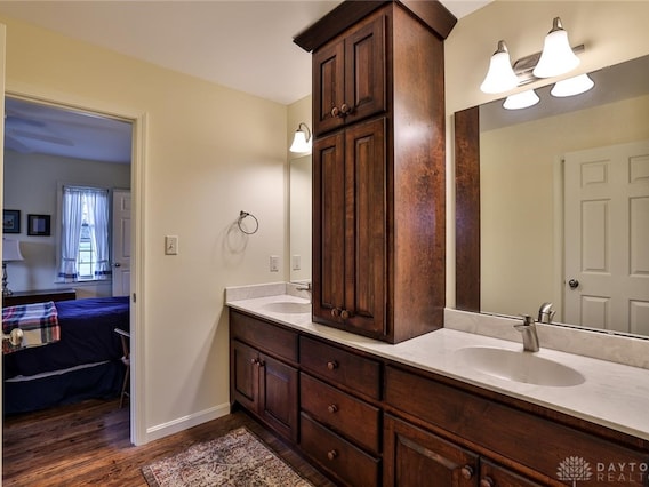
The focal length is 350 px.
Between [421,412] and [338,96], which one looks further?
[338,96]

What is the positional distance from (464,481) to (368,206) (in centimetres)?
111

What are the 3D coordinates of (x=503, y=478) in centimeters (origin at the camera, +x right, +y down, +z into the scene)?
(55, 72, 108)

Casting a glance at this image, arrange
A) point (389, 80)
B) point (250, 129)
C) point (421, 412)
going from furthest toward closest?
point (250, 129)
point (389, 80)
point (421, 412)

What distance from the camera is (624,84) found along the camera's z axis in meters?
1.32

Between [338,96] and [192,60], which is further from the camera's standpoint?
[192,60]

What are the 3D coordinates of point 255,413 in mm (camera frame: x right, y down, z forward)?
(-453, 1109, 2260)

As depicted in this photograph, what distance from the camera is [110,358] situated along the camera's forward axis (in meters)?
2.82

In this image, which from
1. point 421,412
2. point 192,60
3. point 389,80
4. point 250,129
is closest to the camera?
point 421,412

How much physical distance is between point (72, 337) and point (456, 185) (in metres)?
2.97

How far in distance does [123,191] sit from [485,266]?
16.6ft

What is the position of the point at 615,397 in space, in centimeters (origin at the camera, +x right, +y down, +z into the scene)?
(84, 44, 102)

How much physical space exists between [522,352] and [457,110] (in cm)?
118

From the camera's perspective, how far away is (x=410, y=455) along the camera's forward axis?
52.3 inches

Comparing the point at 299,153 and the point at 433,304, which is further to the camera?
the point at 299,153

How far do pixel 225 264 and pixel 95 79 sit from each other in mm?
1361

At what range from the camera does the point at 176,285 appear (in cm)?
228

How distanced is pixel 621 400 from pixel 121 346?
316cm

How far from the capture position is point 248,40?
1946 mm

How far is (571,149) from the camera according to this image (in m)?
1.46

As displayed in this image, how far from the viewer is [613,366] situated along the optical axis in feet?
4.13

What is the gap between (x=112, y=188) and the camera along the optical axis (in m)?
4.95

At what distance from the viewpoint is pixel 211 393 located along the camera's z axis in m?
2.45
